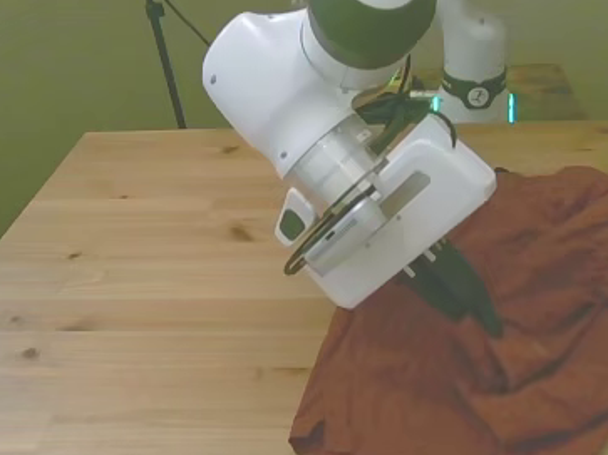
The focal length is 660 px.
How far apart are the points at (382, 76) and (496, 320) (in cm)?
22.9
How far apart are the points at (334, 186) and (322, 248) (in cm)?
8.5
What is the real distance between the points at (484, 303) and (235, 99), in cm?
26.9
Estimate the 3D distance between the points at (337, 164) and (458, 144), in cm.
9.7
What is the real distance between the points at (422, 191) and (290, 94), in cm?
13.2
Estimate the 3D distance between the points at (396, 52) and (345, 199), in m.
0.127
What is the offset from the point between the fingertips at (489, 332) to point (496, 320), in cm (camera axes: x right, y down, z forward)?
0.5, -1.1, -0.4
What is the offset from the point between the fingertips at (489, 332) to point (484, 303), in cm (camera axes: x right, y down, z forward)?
-0.5, -2.6, -0.6
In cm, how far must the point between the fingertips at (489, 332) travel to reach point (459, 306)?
3.4
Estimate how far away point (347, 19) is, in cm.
48.0
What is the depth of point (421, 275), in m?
0.561
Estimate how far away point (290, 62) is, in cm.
54.0
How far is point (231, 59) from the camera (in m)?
0.532
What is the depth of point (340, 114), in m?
0.541
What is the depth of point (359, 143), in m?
0.535
